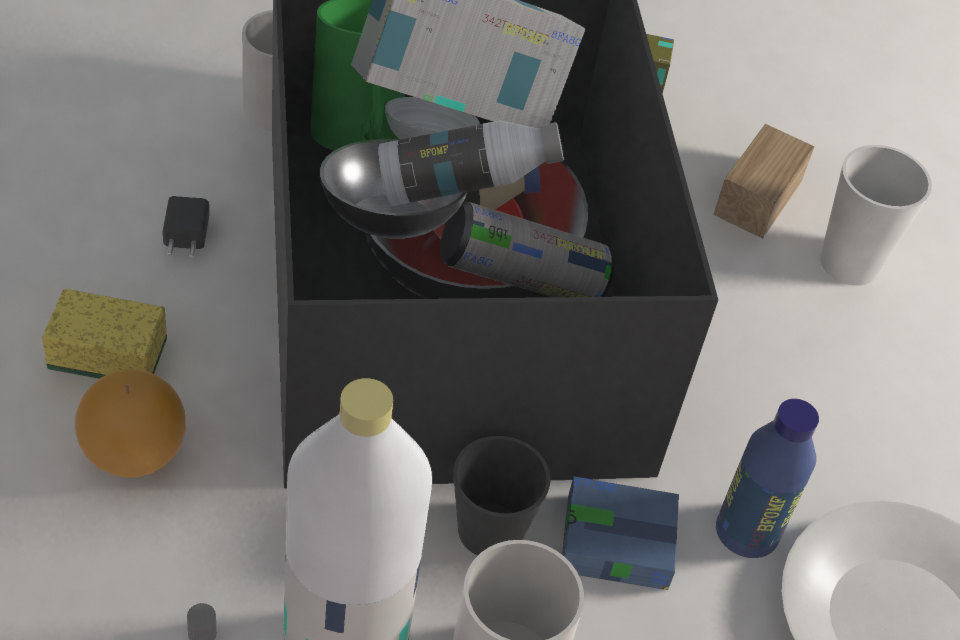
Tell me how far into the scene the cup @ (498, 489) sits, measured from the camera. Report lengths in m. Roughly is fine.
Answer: about 1.2 m
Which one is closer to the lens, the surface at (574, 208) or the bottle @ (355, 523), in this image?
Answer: the bottle @ (355, 523)
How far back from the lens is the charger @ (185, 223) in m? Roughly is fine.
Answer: about 1.3 m
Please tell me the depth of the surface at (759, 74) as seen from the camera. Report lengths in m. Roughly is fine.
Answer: about 1.6 m
